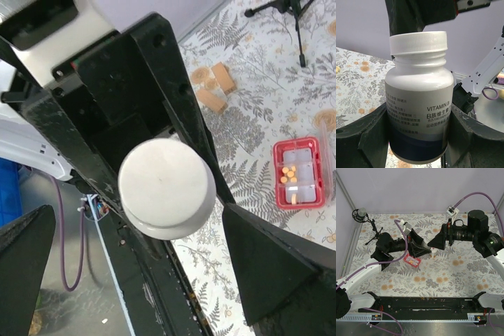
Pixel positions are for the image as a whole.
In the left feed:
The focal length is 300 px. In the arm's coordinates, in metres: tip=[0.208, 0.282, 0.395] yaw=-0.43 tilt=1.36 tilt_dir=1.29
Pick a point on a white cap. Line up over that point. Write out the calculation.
White cap: at (166, 188)
Spot straight below the gripper: (138, 208)
Gap right in the image ~ 0.022 m
Gap up in the image ~ 0.003 m
Image right, in the arm's axes = (cos(yaw), sin(yaw)) = (cos(-0.43), sin(-0.43)) = (0.909, -0.417)
Image up, in the arm's axes = (-sin(yaw), cos(yaw)) = (0.417, 0.909)
Move = gap right * image right + gap up * image up = 0.022 * (0.909, -0.417) + 0.003 * (0.417, 0.909) = (0.021, -0.006) m
Target = tip + move = (0.208, 0.282) + (0.021, -0.006) = (0.229, 0.276) m
Length of the move = sqrt(0.021**2 + (-0.006)**2) = 0.022 m
Already lined up (within 0.02 m)? 0.022 >= 0.02, so no
